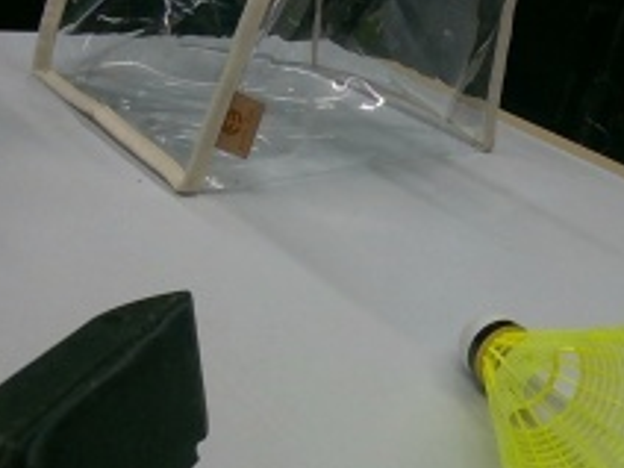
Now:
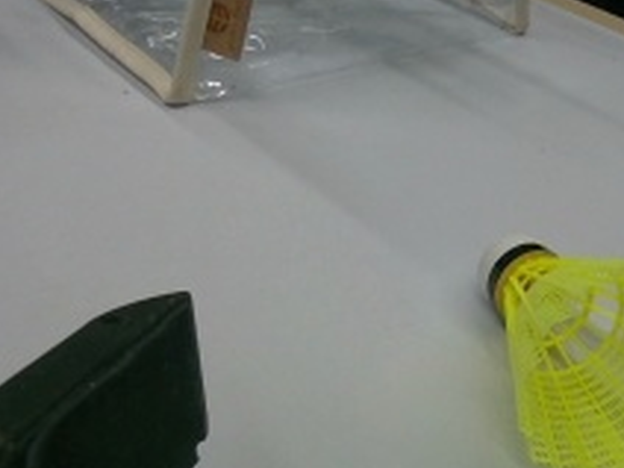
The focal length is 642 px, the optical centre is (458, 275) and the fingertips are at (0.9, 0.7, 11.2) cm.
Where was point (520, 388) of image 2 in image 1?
[500, 436]
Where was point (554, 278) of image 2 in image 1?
[528, 344]
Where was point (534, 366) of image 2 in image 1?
[510, 422]
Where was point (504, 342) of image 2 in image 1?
[484, 404]
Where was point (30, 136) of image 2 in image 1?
[54, 213]
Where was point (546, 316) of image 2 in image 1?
[523, 371]
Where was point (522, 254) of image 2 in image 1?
[498, 328]
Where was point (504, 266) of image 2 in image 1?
[482, 339]
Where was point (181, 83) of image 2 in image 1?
[193, 175]
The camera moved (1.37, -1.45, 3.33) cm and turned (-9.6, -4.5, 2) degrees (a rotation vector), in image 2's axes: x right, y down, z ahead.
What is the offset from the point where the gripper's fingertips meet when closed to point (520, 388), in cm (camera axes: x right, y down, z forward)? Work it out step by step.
In image 1: (500, 436)
Lens distortion: small
Without the rotation = (500, 436) rotated by (9.6, 4.5, -2) degrees = (553, 324)
Parallax in y = 324 − 388 = -64 px
Pixels from centre = 324 − 275 = 49 px
Depth = (focal length × move down − pixels from centre × move ahead) / parallax = (642 × (-1.45) − 49 × 3.33) / (-64) = (-930.9 − 163.17) / (-64) = -1094.07 / (-64) = 17.1 cm
Right of the camera = (x − centre x) × depth / focal length = (520 − 458) × 17.1 / 642 = 1.7 cm
Down from the camera = (y − centre y) × depth / focal length = (388 − 275) × 17.1 / 642 = 3.0 cm
Offset = (right, down, depth) − fingertips = (1.7, 3.0, 17.1) − (0.9, 0.7, 11.2) = (0.8, 2.3, 5.9) cm
Between the fingers? no
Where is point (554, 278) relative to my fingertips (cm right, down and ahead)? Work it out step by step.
In image 1: (528, 344)
Lens distortion: small
Without the rotation = (528, 344) rotated by (9.6, 4.5, -2) degrees = (580, 233)
Parallax in y = 233 − 278 = -45 px
Pixels from centre = 233 − 275 = -42 px
Depth = (focal length × move down − pixels from centre × move ahead) / parallax = (642 × (-1.45) − (-42) × 3.33) / (-45) = (-930.9 − (-139.86)) / (-45) = -791.04 / (-45) = 17.6 cm
Right of the camera = (x − centre x) × depth / focal length = (554 − 458) × 17.6 / 642 = 2.6 cm
Down from the camera = (y − centre y) × depth / focal length = (278 − 275) × 17.6 / 642 = 0.1 cm
Offset = (right, down, depth) − fingertips = (2.6, 0.1, 17.6) − (0.9, 0.7, 11.2) = (1.7, -0.6, 6.4) cm
Between the fingers? no
